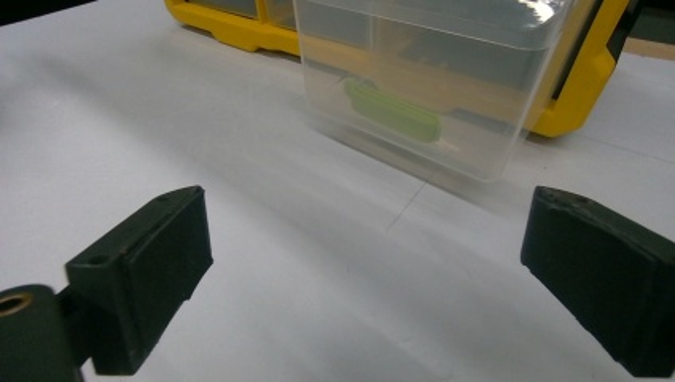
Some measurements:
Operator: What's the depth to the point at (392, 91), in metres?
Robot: Roughly 0.157 metres
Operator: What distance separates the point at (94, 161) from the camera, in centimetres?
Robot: Roughly 21.6 centimetres
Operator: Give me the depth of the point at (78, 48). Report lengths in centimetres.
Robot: Roughly 34.0 centimetres
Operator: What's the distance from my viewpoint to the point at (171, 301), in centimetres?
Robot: Roughly 7.3 centimetres
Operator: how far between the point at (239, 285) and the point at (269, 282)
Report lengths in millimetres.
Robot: Roughly 13 millimetres
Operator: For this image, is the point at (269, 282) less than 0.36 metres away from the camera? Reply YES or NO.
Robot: YES
